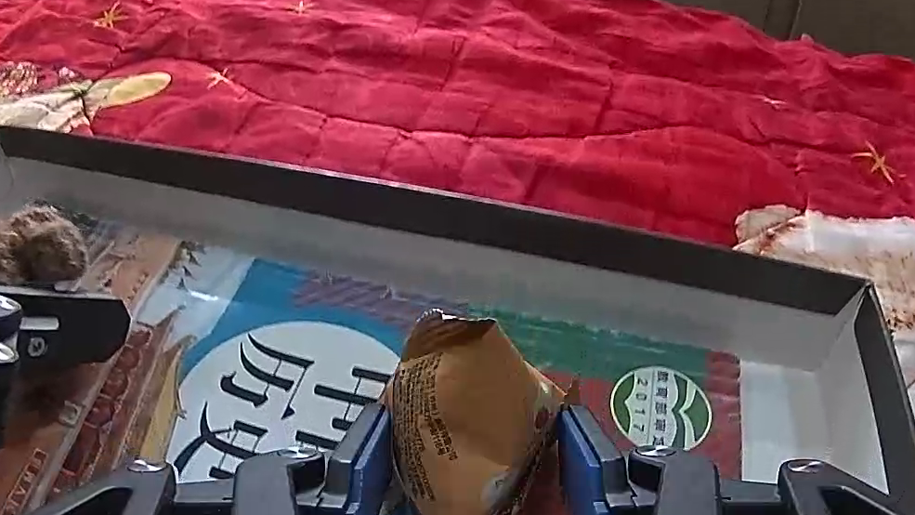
Prompt: The brown triangular snack packet: how wide?
Response: I'd say 0.030 metres.

Prompt: I'd like the distance from the camera to the brown triangular snack packet.
Response: It's about 0.125 metres away.

